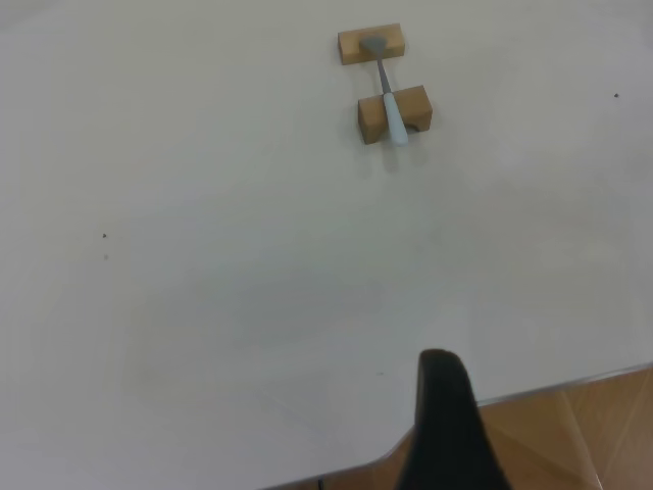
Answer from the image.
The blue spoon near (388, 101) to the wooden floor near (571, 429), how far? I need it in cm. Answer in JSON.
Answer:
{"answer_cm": 97.7}
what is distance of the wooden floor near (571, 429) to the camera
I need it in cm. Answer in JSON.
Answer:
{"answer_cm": 127.2}
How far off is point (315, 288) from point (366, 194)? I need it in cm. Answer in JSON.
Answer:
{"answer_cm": 9.8}
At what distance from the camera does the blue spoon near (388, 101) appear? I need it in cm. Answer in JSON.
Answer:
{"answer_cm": 54.5}
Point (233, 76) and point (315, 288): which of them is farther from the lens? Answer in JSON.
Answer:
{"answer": "point (233, 76)"}
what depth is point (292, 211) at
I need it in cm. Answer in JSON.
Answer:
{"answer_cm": 53.7}
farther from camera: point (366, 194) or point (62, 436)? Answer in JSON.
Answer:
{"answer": "point (366, 194)"}
